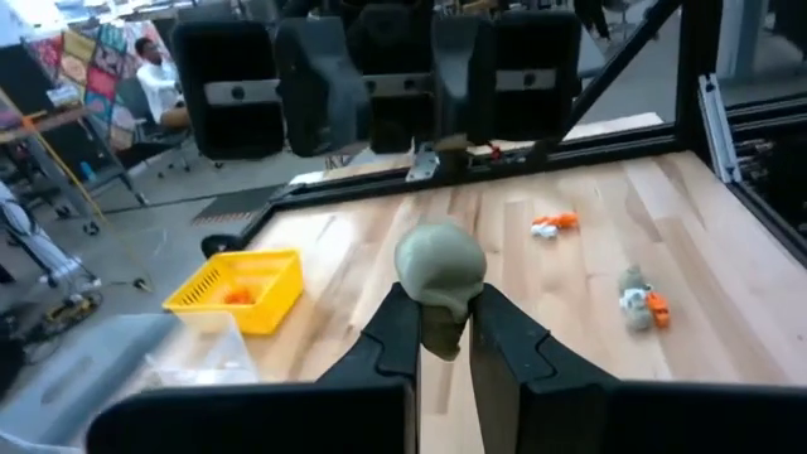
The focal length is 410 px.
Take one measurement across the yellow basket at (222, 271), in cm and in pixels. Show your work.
Physical span: about 16.1 cm
Edges: (175, 291), (300, 291)
Apparent span = 300 - 175 = 125 px
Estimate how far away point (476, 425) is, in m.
0.327
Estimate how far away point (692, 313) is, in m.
0.362
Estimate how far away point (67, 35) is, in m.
4.351
